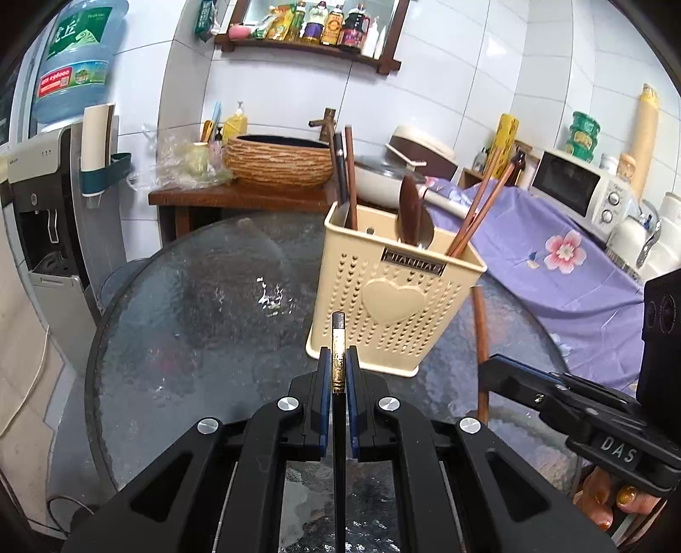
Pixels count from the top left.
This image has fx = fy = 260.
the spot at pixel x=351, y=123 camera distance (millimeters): 979
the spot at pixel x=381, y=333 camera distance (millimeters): 253
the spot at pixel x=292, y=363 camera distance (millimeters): 273
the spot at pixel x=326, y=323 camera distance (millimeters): 254
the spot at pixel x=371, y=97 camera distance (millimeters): 913
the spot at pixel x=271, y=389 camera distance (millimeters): 239
